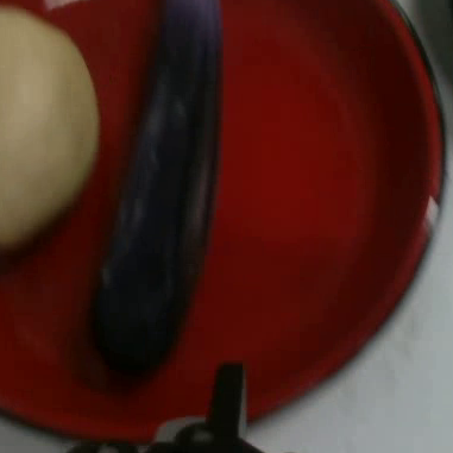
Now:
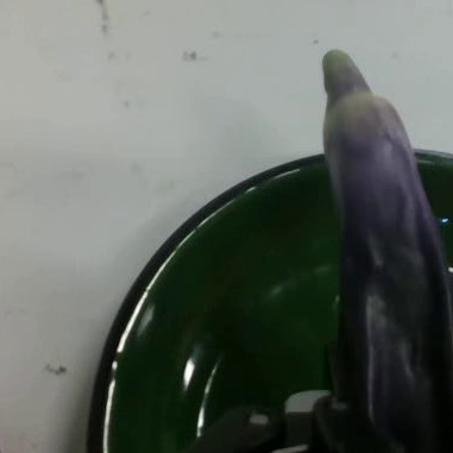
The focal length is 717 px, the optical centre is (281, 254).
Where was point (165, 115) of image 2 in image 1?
out of view
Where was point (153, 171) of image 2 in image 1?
out of view
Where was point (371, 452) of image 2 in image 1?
on the gripper
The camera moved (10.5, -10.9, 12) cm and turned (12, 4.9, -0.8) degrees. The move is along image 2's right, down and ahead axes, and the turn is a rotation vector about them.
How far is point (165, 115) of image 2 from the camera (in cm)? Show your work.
In image 1: out of view, so can't triangulate
Depth ≈ 32.3 cm
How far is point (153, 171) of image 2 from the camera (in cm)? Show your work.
In image 1: out of view, so can't triangulate
Depth ≈ 30.8 cm
